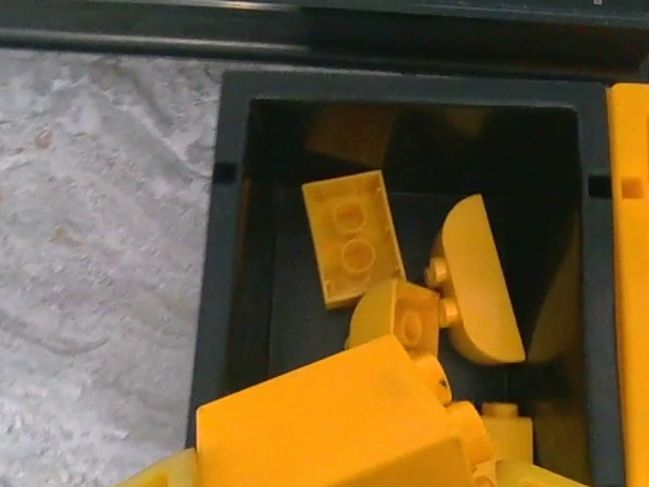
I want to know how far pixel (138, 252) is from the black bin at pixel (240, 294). Roughly 0.094 metres.
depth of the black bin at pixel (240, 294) Roughly 0.175 metres.
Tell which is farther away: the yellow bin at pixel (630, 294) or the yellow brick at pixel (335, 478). The yellow bin.
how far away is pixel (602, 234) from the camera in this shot Roughly 0.166 metres.
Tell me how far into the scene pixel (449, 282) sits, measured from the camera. Roughly 0.212 metres.
